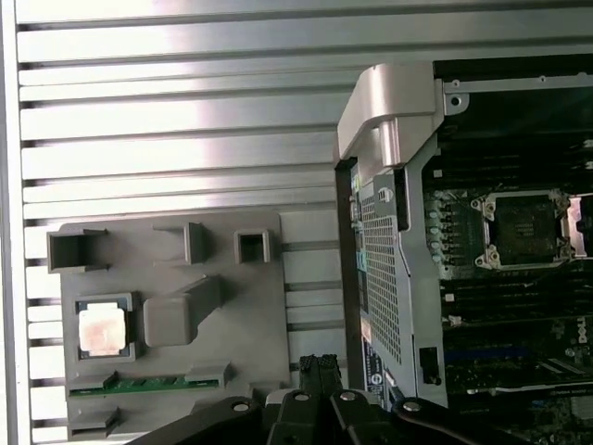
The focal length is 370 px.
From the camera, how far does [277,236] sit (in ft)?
1.198

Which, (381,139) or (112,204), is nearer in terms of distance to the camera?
(381,139)

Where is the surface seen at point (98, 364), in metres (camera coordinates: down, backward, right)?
(0.135, -0.355, -0.191)

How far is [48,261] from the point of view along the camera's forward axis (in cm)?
32.0

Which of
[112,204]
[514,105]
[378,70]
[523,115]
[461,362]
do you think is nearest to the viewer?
[378,70]

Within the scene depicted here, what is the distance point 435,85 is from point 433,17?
0.232 m

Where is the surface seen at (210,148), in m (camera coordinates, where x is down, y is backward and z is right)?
(-0.078, -0.371, -0.085)

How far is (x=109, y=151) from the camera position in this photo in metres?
0.369

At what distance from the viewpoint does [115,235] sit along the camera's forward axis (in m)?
0.361

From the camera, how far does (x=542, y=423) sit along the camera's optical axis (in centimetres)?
35.0

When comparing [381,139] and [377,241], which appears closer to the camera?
[381,139]

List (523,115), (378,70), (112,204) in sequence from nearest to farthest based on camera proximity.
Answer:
(378,70), (523,115), (112,204)

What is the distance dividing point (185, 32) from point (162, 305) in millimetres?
291

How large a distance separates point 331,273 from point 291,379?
0.368 ft

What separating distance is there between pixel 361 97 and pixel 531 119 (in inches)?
6.90

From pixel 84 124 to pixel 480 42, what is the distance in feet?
1.366

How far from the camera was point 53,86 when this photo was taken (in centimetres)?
37.0

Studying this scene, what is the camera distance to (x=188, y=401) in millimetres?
357

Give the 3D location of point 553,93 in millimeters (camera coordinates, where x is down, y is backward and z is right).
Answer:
(-80, -218, 155)

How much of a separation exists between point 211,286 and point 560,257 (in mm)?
331

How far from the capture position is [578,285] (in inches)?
13.74

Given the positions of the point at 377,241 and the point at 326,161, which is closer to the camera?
the point at 377,241

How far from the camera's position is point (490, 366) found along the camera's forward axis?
31.4 cm
